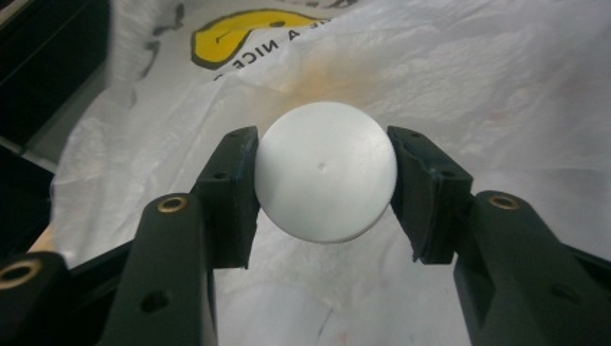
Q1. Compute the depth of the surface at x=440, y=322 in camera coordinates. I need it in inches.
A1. 6.3

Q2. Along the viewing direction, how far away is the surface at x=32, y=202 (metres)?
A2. 1.375

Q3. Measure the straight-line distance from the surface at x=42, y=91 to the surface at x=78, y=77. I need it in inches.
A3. 6.2

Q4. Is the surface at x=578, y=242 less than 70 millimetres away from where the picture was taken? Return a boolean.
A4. false

